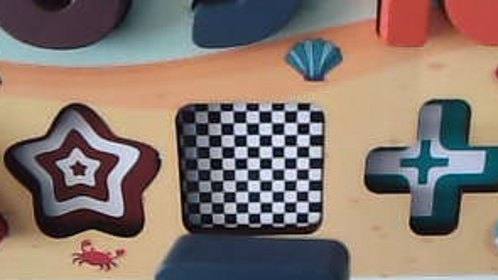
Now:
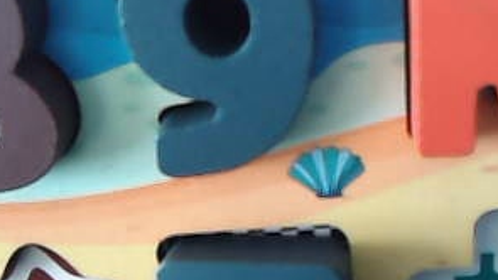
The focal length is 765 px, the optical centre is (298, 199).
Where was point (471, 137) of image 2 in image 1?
[424, 32]
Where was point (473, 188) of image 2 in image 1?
[420, 80]
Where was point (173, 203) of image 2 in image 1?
[192, 77]
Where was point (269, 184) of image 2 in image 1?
[269, 66]
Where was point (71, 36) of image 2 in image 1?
out of view
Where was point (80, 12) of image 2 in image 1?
out of view
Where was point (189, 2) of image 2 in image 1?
out of view
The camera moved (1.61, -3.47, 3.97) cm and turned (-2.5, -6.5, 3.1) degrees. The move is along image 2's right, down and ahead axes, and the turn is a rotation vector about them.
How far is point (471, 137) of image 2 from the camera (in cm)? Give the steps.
Same point in image 1: (424, 32)
Lens distortion: small
Corrected for the turn = (424, 32) rotated by (2.5, 6.5, -3.1) degrees = (507, -17)
Parallax in y = -17 - 137 = -154 px
Pixels from centre = -17 - 199 = -216 px
Depth = (focal length × move down - pixels from centre × move ahead) / parallax = (765 × (-3.47) - (-216) × 3.97) / (-154) = (-2654.55 - (-857.52)) / (-154) = -1797.03 / (-154) = 11.7 cm
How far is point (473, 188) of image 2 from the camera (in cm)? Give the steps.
Same point in image 1: (420, 80)
Lens distortion: small
Corrected for the turn = (420, 80) rotated by (2.5, 6.5, -3.1) degrees = (505, 33)
Parallax in y = 33 - 188 = -155 px
Pixels from centre = 33 - 199 = -166 px
Depth = (focal length × move down - pixels from centre × move ahead) / parallax = (765 × (-3.47) - (-166) × 3.97) / (-155) = (-2654.55 - (-659.02)) / (-155) = -1995.53 / (-155) = 12.9 cm
